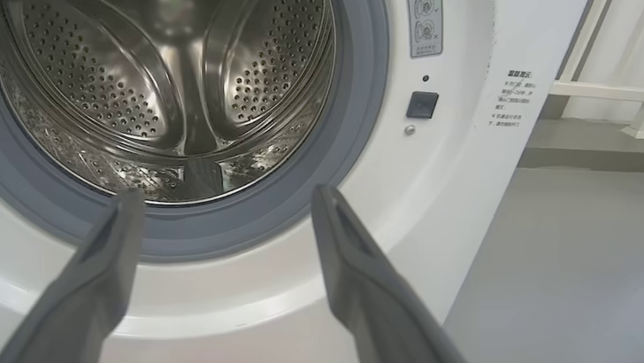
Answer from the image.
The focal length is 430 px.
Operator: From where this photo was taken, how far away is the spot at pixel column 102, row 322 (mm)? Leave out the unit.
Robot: 76
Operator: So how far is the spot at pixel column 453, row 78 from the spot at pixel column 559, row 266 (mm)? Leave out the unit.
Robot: 891
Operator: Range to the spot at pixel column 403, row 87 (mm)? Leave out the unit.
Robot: 370
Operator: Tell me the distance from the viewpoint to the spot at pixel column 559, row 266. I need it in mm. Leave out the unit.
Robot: 1111
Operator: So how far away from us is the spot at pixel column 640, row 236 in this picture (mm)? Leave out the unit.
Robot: 1298
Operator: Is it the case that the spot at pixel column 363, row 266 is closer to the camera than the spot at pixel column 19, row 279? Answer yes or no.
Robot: yes
